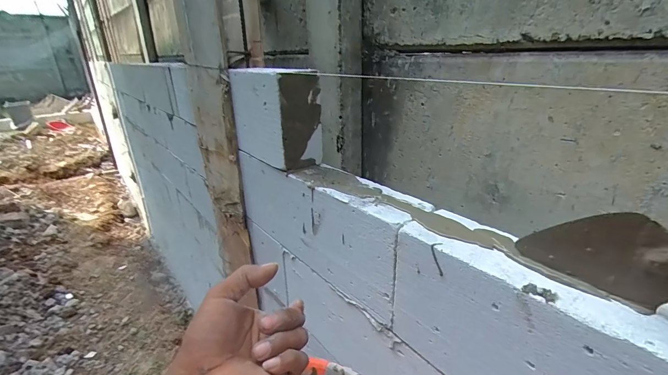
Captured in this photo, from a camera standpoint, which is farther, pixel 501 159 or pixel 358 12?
pixel 358 12

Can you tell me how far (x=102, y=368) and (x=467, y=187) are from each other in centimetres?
227.6

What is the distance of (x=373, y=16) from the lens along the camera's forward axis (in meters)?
0.740

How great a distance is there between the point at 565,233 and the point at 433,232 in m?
0.153

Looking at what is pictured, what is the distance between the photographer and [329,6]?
0.741m

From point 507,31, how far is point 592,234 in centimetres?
36.7

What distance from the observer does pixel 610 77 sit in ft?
1.487

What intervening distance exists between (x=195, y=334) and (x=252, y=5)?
81.8cm

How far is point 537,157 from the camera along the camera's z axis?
1.829 ft

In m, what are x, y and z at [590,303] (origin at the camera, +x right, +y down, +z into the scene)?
(0.247, 0.112, 0.319)

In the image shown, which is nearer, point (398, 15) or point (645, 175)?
point (645, 175)

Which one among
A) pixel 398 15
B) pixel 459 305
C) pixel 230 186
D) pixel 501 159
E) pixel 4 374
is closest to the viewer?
pixel 459 305

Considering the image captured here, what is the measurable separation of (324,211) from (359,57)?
401 mm

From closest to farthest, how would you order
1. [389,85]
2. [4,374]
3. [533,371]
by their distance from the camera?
1. [533,371]
2. [389,85]
3. [4,374]

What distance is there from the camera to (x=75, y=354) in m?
2.036

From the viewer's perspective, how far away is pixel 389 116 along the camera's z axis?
793 millimetres

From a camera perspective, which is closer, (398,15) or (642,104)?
(642,104)

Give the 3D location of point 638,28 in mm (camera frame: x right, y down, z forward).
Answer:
(383, -200, 417)

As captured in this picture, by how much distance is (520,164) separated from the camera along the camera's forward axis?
1.909 feet

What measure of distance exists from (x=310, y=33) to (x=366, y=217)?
1.836ft

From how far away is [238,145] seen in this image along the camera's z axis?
861mm

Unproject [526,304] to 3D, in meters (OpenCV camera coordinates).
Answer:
(0.199, 0.122, 0.343)

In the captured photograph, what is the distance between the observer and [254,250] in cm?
96.4
